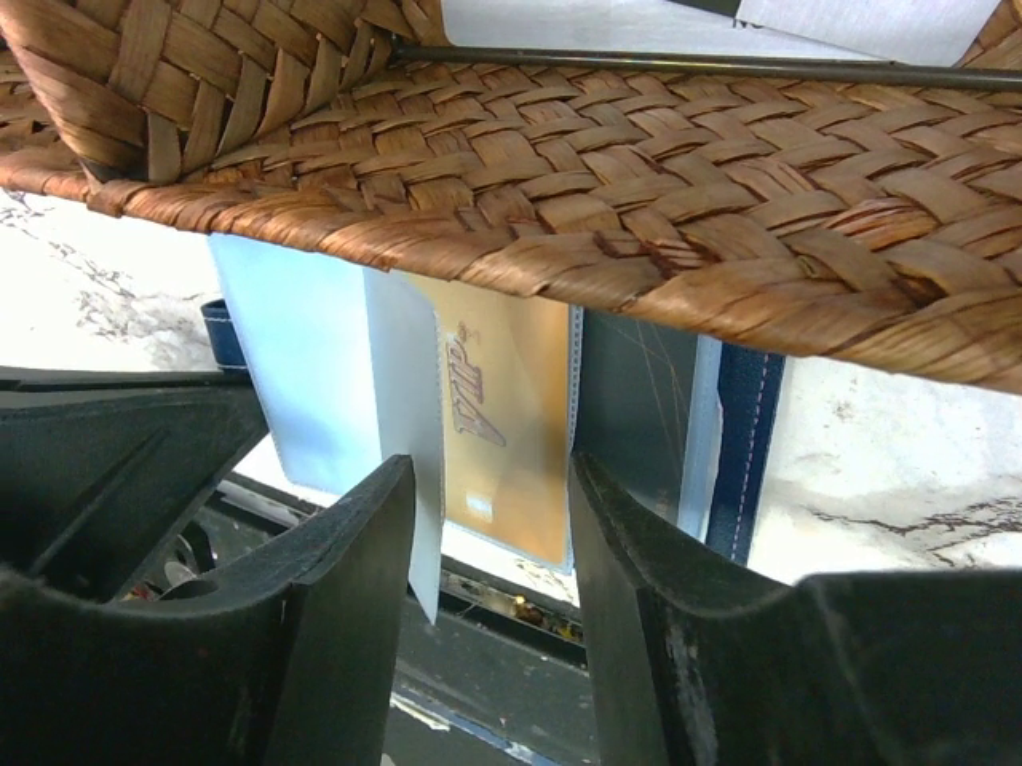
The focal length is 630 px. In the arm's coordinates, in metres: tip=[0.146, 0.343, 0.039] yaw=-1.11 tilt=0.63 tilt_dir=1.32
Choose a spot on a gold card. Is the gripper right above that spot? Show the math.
Gold card: pixel (502, 351)
Going straight down, the gripper lands at: (508, 450)
Offset right in the picture: about 0.001 m
Offset up in the picture: about 0.029 m
Picture right, in the arm's axes = (cos(yaw), sin(yaw)) = (cos(-1.11), sin(-1.11)) = (0.445, -0.896)
Picture up, in the arm's axes = (-sin(yaw), cos(yaw)) = (0.896, 0.445)
Move = offset right * picture right + offset up * picture up = 0.001 * (0.445, -0.896) + 0.029 * (0.896, 0.445) = (0.026, 0.012) m
New position = tip + move = (0.146, 0.343) + (0.026, 0.012) = (0.172, 0.355) m
Distance to move = sqrt(0.026^2 + 0.012^2) = 0.029 m
Lined up (within 0.02 m)? 0.029 >= 0.02, so no
